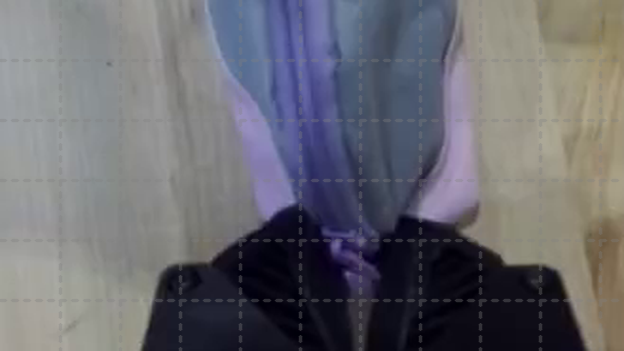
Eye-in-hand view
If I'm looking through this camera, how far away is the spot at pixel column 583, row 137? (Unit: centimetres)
23.7 cm
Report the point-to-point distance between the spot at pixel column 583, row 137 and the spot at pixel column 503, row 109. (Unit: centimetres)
2.9 cm
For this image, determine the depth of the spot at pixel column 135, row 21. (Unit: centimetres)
26.2 cm
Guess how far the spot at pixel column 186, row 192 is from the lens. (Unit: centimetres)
25.2 cm
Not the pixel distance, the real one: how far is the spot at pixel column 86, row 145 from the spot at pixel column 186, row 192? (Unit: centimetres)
4.2 cm
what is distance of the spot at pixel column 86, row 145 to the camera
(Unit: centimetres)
25.9 cm
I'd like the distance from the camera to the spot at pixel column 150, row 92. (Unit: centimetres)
25.8 cm
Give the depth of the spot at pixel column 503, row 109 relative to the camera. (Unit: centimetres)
24.2 cm
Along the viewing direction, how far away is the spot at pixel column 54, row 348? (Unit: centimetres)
25.1 cm
